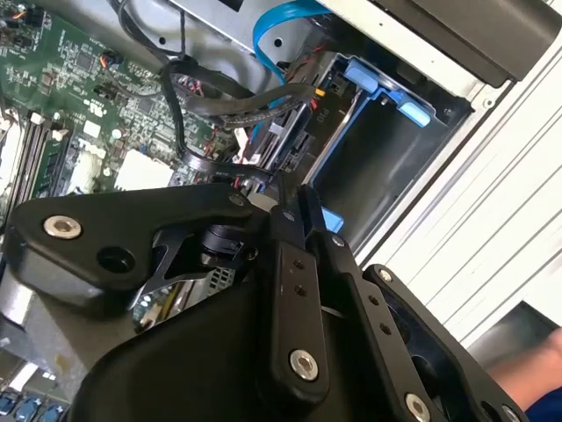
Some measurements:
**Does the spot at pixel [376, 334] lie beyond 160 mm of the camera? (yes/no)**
No.

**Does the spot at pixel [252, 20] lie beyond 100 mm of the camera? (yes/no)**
Yes.

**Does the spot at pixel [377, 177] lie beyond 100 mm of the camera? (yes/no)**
Yes.

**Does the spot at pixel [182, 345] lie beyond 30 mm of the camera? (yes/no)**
Yes.

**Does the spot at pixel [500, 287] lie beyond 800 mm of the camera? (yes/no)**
No.

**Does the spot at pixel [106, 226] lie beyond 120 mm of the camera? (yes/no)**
No.

